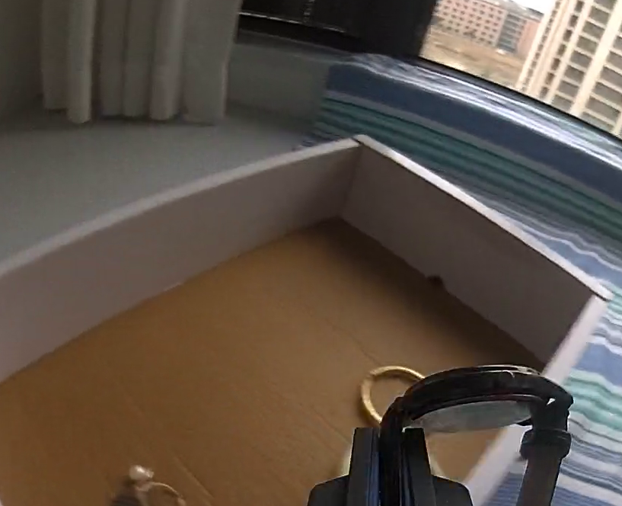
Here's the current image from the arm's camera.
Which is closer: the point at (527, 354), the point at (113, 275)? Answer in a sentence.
Of the two, the point at (527, 354) and the point at (113, 275), the one nearest the camera is the point at (113, 275).
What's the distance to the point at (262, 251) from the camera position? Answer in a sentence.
Looking through the camera, the point at (262, 251) is about 0.485 m away.
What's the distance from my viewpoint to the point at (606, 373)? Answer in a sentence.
Along the camera's viewing axis, the point at (606, 373) is 0.412 m out.
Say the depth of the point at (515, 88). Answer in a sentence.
Looking through the camera, the point at (515, 88) is about 0.775 m away.
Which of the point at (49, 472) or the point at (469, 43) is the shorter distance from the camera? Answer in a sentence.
Of the two, the point at (49, 472) and the point at (469, 43), the one nearest the camera is the point at (49, 472).
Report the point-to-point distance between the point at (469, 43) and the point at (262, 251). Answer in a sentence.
Going straight from the point at (469, 43) to the point at (262, 251) covers 0.575 m.
